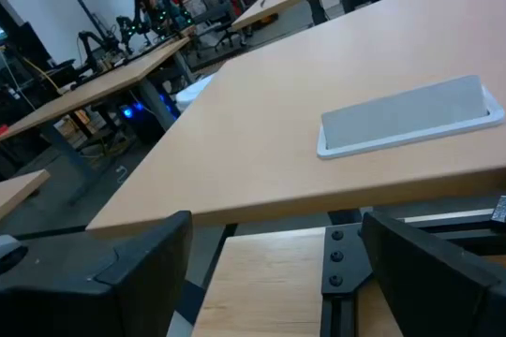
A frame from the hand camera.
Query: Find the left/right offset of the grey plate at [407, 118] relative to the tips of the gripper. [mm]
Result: 136 millimeters to the right
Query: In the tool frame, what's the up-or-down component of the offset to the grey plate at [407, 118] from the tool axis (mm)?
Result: 6 millimeters up
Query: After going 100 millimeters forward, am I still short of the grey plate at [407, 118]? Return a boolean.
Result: true
